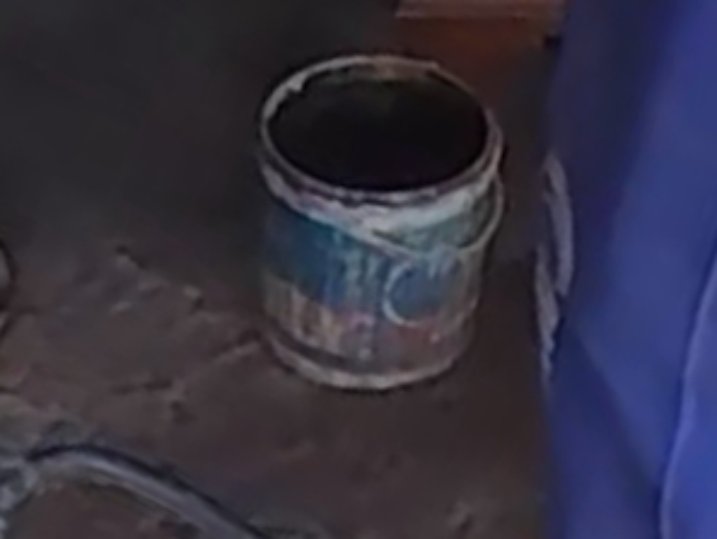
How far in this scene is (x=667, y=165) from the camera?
1.719 feet

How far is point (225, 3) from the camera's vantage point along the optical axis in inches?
77.36

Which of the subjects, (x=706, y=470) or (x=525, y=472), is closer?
(x=706, y=470)

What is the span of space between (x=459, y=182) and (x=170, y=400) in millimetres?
286

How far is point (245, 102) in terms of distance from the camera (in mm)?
1874

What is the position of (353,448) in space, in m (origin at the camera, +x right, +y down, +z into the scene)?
(-0.003, 0.131, 1.397)

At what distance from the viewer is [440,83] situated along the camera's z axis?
145.9 centimetres

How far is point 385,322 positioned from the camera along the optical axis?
139.9 centimetres

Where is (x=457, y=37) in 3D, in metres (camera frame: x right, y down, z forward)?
(0.082, -0.191, 1.549)

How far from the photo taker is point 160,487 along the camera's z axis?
39.8cm

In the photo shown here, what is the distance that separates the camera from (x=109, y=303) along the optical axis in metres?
1.497

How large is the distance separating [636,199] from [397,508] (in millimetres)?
849

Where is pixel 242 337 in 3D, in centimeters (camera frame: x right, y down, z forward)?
(-9.1, 5.3, 149.1)

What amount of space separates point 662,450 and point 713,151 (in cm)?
9.8

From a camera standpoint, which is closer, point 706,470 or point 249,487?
point 706,470

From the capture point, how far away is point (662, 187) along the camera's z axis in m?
0.527

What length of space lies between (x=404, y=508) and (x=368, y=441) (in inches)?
2.67

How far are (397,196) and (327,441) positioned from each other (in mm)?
192

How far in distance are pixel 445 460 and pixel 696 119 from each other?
89.9 centimetres

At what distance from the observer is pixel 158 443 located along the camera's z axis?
1417 millimetres
